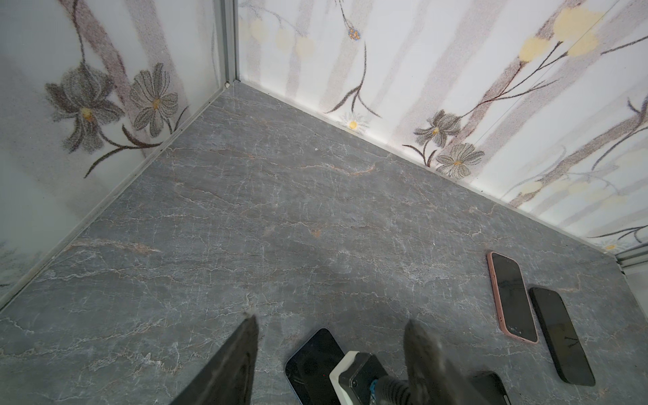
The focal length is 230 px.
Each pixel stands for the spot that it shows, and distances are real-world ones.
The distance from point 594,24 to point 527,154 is 24.3 cm.
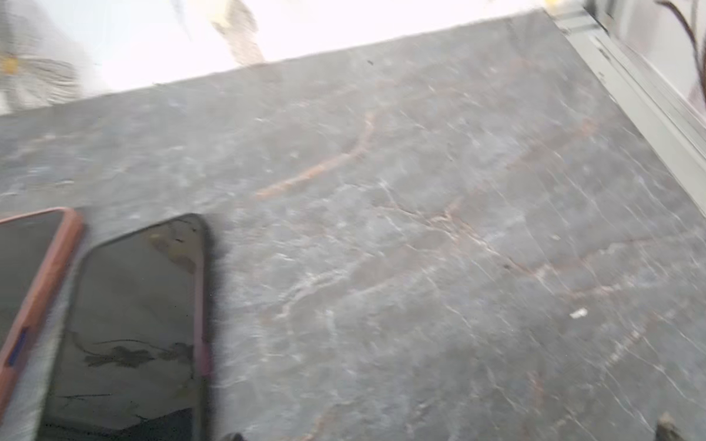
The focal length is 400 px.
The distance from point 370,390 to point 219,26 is 39.1 cm.
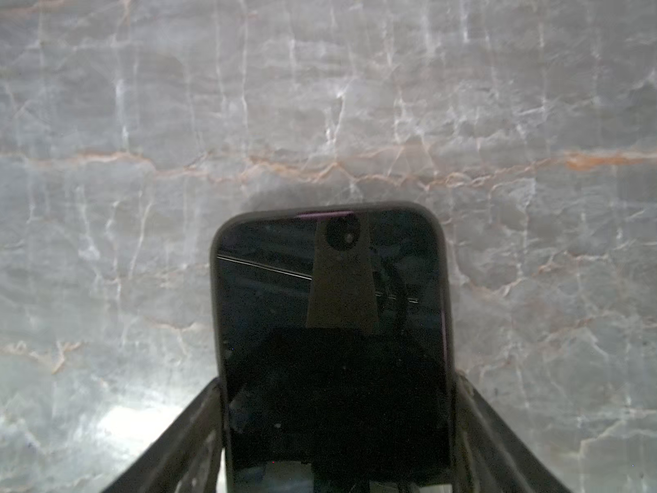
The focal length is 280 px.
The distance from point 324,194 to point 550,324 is 9.0 cm.
